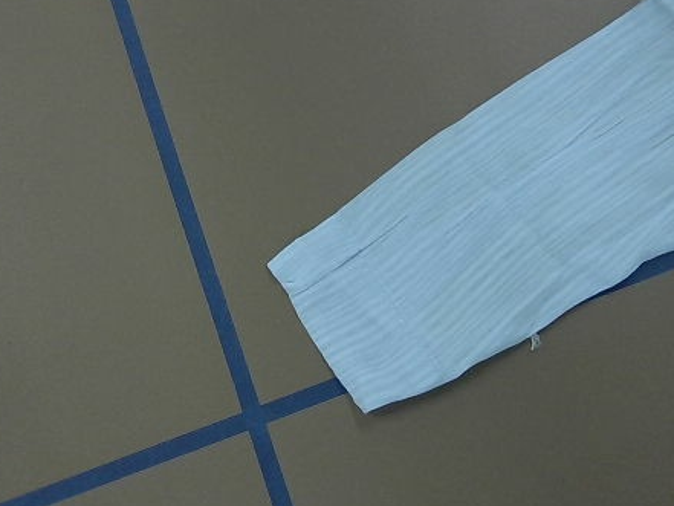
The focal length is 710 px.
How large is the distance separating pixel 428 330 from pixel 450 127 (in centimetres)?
11.8

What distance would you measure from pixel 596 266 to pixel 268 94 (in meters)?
0.21

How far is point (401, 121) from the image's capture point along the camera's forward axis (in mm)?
413

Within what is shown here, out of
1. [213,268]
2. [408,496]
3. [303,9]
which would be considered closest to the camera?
[408,496]

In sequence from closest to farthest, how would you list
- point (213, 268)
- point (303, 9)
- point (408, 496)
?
point (408, 496)
point (213, 268)
point (303, 9)

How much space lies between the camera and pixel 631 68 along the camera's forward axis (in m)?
0.41

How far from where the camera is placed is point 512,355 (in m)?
0.39

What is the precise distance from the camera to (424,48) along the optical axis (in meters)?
0.42

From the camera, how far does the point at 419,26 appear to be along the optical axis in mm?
423

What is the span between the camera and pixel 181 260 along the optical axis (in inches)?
15.91

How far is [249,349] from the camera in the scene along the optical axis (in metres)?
0.39

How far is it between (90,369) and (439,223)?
209 millimetres

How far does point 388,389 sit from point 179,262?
13.7cm

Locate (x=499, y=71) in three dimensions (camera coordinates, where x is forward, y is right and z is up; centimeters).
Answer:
(41.6, 9.6, 10.8)

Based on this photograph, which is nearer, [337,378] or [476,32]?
[337,378]

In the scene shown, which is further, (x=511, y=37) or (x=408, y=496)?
(x=511, y=37)

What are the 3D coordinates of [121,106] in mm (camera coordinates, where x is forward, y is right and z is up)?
(423, -129, 88)

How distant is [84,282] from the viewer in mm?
404

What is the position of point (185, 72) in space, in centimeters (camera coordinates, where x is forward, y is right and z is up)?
(42.5, -9.1, 10.9)

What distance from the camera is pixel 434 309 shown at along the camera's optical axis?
15.35 inches

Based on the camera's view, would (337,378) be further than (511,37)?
No

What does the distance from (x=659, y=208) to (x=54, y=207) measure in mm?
344

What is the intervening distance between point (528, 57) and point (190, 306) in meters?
0.24
